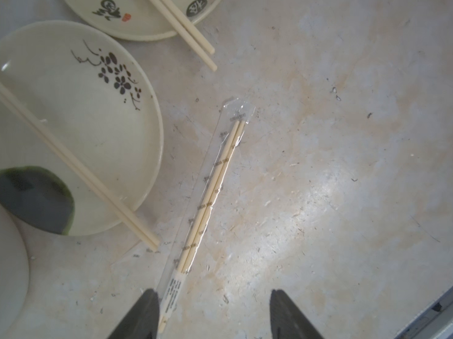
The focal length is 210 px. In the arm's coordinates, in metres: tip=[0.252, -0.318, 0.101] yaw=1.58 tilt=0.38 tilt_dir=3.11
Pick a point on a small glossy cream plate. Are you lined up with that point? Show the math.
Small glossy cream plate: at (51, 91)
Where the gripper would land: (207, 233)
Offset right in the picture ~ -0.120 m
Offset up in the picture ~ 0.111 m
Picture right, in the arm's axes = (cos(yaw), sin(yaw)) = (cos(1.58), sin(1.58)) = (-0.009, 1.000)
Picture up, in the arm's axes = (-sin(yaw), cos(yaw)) = (-1.000, -0.009)
Move = offset right * picture right + offset up * picture up = -0.120 * (-0.009, 1.000) + 0.111 * (-1.000, -0.009) = (-0.110, -0.121) m
Goal = tip + move = (0.252, -0.318) + (-0.110, -0.121) = (0.142, -0.439) m
Length of the move = sqrt((-0.110)**2 + (-0.121)**2) = 0.164 m
Lined up (within 0.02 m)? 0.164 >= 0.02, so no
